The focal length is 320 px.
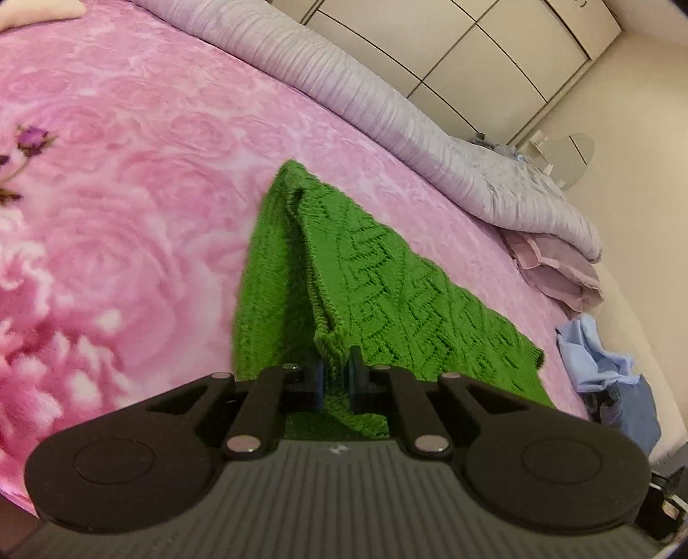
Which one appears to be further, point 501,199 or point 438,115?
point 438,115

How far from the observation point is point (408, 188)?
66.7 cm

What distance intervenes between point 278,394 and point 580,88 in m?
2.764

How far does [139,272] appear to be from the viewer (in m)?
0.163

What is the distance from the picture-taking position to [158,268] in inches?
6.89

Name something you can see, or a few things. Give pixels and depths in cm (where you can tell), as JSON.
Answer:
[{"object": "green knitted garment", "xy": [378, 284]}, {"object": "rolled lilac-grey duvet", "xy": [387, 103], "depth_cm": 69.3}, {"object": "pink rose-patterned bed cover", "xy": [129, 172], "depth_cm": 20.5}]

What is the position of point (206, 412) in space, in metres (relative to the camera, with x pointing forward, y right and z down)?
(0.070, -0.032, 0.033)

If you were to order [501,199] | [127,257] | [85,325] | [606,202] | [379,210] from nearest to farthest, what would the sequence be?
[85,325] → [127,257] → [379,210] → [501,199] → [606,202]

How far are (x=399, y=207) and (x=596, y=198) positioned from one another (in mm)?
1514

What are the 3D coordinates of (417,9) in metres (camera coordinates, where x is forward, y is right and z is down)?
(1.421, 0.485, -1.631)

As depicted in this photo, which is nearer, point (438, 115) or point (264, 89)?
point (264, 89)

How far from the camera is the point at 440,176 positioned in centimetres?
77.9

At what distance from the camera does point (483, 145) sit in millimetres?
1736

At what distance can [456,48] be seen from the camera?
5.193 feet

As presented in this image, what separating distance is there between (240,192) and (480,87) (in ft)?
7.124

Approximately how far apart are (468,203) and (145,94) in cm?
79.7

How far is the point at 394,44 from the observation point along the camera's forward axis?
5.250ft

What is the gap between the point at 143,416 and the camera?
0.062 meters
